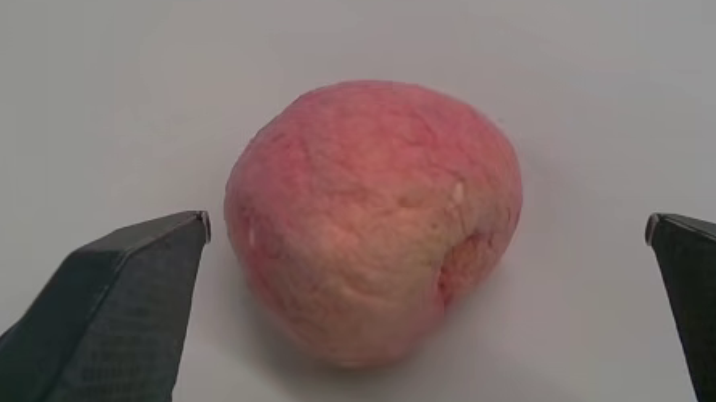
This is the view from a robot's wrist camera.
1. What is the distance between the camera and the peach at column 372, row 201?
4.7 inches
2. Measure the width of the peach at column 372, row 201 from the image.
2.3 inches
